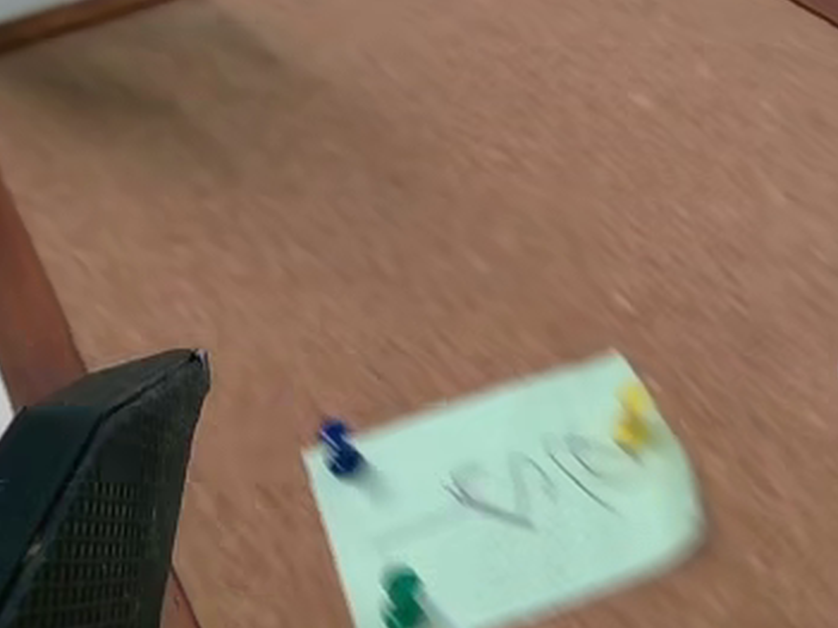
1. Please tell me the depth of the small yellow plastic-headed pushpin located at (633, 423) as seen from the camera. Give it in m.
~0.201 m
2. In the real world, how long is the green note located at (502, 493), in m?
~0.075 m
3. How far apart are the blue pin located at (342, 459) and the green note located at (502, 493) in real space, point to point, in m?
~0.034 m
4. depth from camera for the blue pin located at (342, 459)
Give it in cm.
~19.4 cm
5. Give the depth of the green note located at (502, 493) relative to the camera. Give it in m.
~0.192 m
